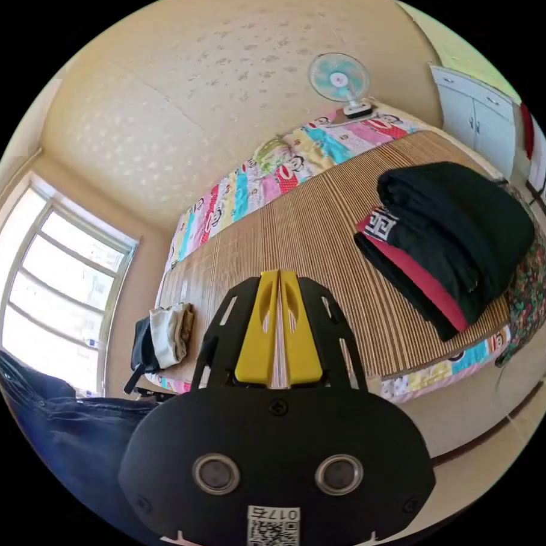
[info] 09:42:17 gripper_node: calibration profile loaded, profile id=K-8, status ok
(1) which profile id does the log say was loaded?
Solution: K-8
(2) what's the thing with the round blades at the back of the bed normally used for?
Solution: it's normally used to blow air around and keep people cool.
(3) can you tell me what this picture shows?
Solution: a black gripper with yellow fingers is pointed at a bed covered with a striped brown mat, with dark folded clothes on it, a fan at the back and a bright window on the left.
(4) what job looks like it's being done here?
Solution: probably folding or tidying clothes
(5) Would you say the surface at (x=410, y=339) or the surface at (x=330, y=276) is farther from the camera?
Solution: the surface at (x=330, y=276)
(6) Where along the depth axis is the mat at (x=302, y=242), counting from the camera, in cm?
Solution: 65.4cm
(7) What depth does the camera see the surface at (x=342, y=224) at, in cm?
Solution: 57.7cm
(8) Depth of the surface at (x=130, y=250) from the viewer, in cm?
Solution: 168.9cm
